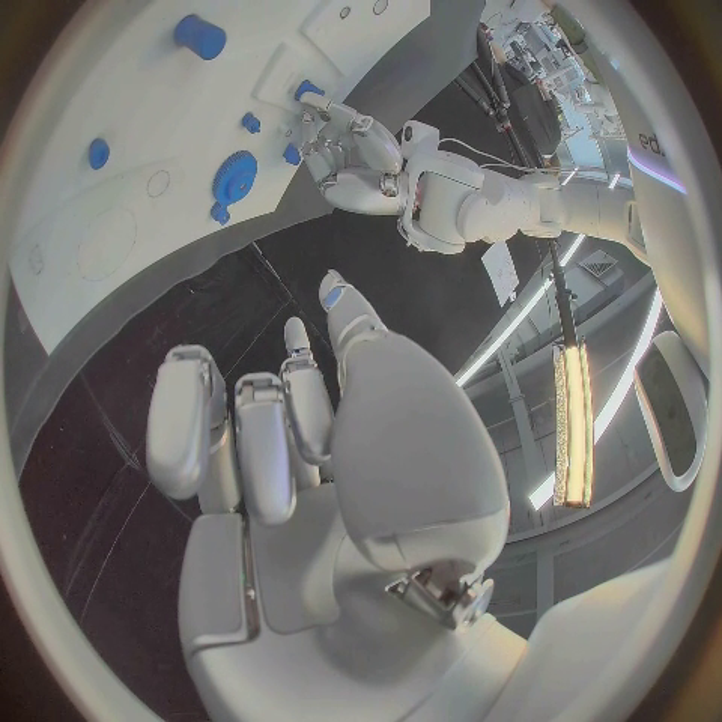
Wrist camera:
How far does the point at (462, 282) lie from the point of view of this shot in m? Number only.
1.035
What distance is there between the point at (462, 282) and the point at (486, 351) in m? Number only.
1.626
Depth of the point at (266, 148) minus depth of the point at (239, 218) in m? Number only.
-0.080
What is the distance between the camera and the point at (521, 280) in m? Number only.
1.050
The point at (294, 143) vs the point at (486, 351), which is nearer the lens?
point at (294, 143)
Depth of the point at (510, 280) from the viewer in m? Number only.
1.041
